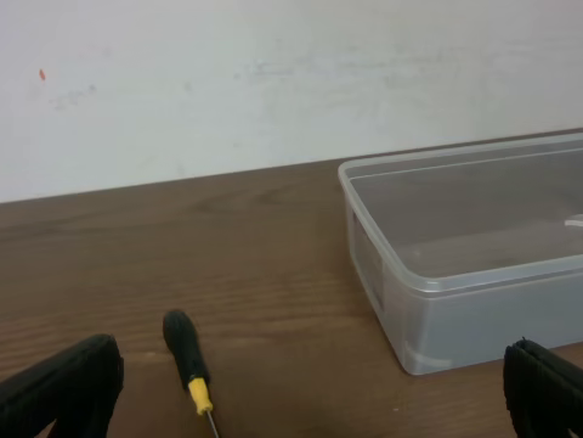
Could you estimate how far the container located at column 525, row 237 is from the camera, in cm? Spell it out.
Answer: forty-two centimetres
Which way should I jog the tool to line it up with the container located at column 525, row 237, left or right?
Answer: right
